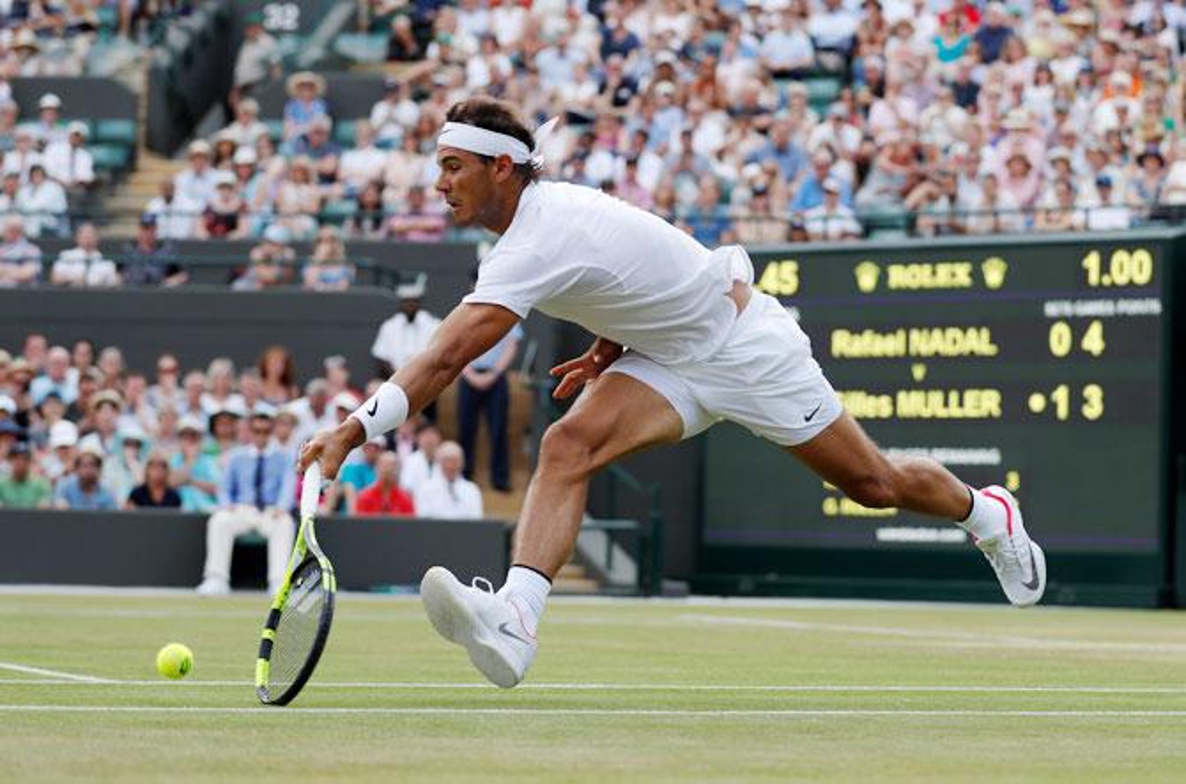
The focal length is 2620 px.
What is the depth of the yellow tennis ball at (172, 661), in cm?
980.5
